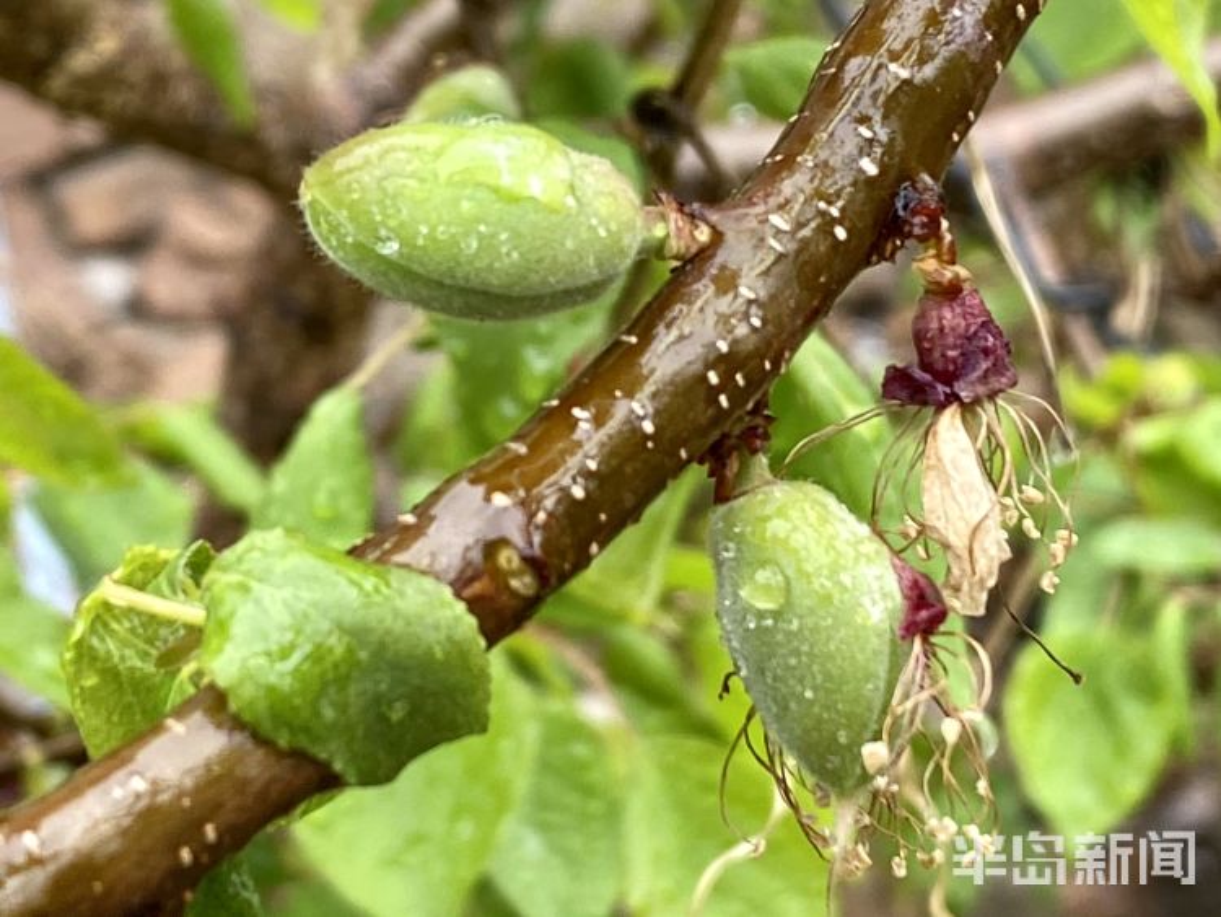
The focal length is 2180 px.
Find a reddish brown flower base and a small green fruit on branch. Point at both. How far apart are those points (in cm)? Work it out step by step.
Reddish brown flower base: at (951, 346), depth ≈ 12.4 cm
Small green fruit on branch: at (474, 219), depth ≈ 12.0 cm
Offset across the image ≈ 2.8 cm
Depth offset = 12.4 − 12.0 = 0.4 cm
Straight-line distance = √(offset across the image² + depth offset²) = √(2.8² + 0.4²) = 2.8 cm
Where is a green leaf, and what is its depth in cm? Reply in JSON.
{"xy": [341, 653], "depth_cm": 11.2}
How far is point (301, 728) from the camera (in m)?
0.111
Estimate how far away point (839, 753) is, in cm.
12.1
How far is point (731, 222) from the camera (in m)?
0.125
